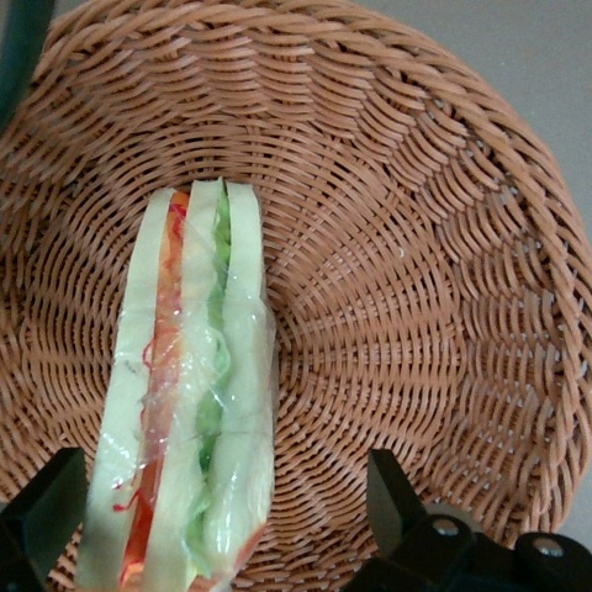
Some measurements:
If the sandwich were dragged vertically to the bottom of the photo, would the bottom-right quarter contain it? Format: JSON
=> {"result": "no"}
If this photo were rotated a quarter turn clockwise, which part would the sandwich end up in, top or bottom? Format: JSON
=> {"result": "top"}
